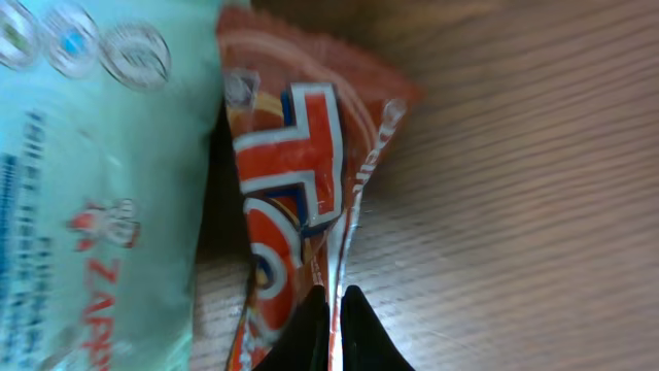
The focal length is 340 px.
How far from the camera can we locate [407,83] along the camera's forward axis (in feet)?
0.35

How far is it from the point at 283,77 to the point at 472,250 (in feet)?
0.28

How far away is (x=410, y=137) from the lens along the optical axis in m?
0.11

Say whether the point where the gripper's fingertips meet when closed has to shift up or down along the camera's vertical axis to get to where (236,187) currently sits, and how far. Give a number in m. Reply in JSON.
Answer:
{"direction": "up", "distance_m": 0.033}

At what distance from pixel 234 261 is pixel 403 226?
58mm

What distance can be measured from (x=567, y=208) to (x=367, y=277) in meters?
0.08

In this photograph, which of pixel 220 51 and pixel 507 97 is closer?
pixel 220 51

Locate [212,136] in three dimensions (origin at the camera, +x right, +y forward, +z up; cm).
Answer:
(-3.6, 10.1, 1.5)

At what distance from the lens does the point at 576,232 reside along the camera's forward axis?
12.1cm

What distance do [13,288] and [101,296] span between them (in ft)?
0.07

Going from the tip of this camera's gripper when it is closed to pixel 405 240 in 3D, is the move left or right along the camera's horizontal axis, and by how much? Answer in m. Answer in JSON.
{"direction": "right", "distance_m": 0.026}

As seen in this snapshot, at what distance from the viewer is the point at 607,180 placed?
0.388 feet

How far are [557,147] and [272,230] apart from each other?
10.0 cm

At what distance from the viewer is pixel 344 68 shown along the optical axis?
0.10 meters

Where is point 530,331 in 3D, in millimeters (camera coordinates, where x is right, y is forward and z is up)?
(76, 126, -55)

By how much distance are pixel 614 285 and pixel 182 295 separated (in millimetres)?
153

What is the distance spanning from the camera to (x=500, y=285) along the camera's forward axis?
0.399ft

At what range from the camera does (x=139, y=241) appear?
0.08m

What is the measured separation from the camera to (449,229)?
0.12 m

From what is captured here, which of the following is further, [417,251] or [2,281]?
[417,251]

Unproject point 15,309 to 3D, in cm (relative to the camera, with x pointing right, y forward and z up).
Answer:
(-7.6, 7.9, -3.0)

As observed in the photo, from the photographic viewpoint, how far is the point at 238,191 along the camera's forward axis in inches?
4.24

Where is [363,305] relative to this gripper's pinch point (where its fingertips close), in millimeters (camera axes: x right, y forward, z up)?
(9, -16, 5)

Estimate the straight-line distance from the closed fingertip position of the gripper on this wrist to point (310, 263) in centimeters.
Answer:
1.3
